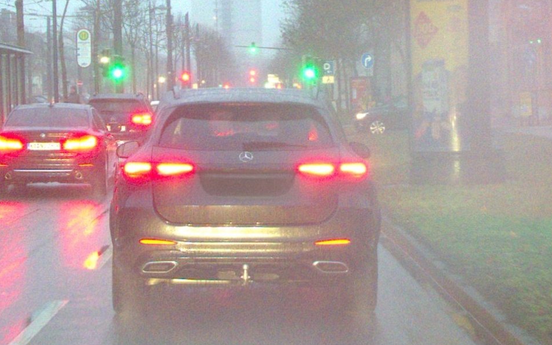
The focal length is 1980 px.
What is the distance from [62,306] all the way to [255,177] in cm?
150

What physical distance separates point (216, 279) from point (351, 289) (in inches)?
35.2

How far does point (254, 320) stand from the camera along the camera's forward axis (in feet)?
42.3

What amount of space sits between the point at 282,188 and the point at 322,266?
57 cm

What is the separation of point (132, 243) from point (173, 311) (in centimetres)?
51

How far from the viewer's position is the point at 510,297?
13.9m

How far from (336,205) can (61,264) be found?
182cm

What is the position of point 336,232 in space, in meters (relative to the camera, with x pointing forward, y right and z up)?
(12.92, 0.40, -0.39)

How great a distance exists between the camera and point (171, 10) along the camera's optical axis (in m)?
12.9

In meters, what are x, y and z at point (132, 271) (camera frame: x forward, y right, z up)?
(12.94, -0.93, -0.64)

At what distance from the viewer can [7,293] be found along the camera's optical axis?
41.7 feet

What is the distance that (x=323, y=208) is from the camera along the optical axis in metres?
12.9

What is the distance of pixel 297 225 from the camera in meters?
12.9

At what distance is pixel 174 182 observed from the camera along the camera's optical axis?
12.9 metres

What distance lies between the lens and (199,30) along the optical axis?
12.9 meters

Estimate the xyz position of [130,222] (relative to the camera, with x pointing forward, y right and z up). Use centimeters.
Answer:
(1283, -94, -32)

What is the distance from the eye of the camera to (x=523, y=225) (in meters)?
20.4

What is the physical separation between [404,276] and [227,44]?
74.4 inches
